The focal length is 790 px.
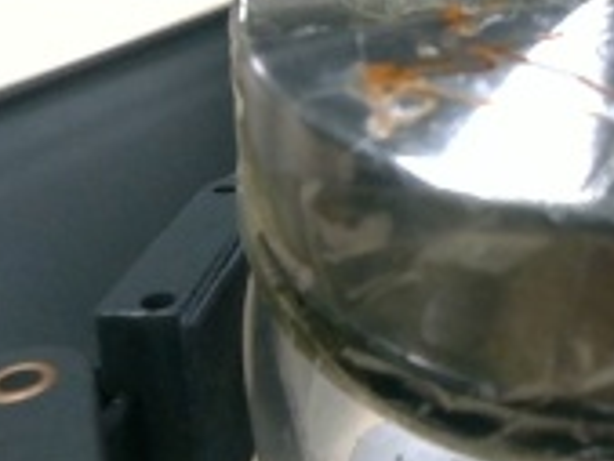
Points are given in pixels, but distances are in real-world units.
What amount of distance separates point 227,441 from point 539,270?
0.05m

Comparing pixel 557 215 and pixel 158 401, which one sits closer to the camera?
pixel 557 215

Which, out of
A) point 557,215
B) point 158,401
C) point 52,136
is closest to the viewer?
point 557,215

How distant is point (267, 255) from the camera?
2.52 inches

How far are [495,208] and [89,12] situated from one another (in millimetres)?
450

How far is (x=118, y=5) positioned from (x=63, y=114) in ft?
0.49

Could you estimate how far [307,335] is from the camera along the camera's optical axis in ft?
0.21

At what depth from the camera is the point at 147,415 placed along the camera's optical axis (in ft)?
0.27

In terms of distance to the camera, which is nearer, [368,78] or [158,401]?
[368,78]

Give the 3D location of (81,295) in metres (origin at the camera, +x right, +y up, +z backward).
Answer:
(-0.066, -0.019, -0.259)

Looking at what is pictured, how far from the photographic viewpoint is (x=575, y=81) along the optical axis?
0.05m

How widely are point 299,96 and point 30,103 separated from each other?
0.32 meters

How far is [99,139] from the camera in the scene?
0.33 meters

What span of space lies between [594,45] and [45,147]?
29.2 cm

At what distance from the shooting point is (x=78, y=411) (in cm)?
7.2

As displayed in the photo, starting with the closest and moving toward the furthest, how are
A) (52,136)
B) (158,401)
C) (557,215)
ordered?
(557,215) → (158,401) → (52,136)

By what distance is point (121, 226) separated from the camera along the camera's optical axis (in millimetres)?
284

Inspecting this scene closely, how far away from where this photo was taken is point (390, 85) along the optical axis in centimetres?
5.5

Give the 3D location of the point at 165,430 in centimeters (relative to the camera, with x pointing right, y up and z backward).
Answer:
(-1.3, -1.9, -8.1)

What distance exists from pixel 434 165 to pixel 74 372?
0.04 metres

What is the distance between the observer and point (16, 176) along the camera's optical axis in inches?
12.20

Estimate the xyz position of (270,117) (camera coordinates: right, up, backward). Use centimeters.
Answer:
(-0.2, 0.8, -5.7)

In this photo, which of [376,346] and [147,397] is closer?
[376,346]
